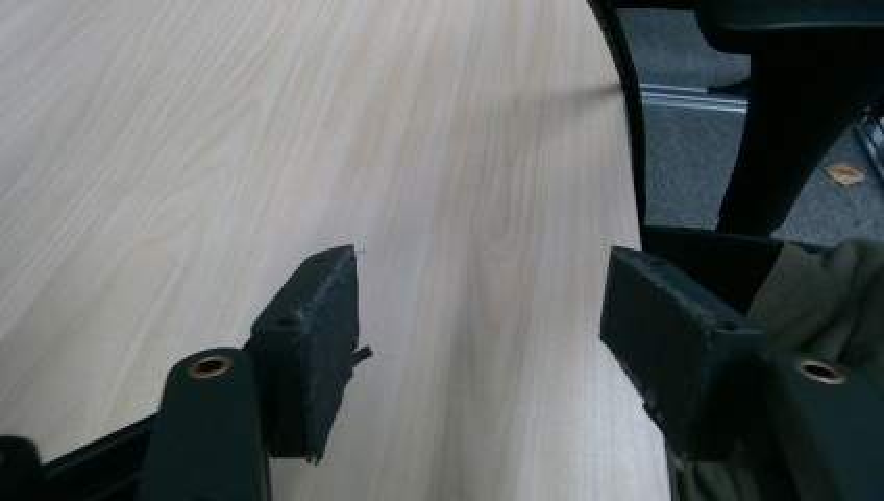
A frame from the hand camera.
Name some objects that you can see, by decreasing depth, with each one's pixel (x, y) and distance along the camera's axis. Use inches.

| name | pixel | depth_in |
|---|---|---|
| brown leaf | [843, 174] | 45.0 |
| black office chair | [816, 67] | 13.5 |
| black office chair | [793, 424] | 2.9 |

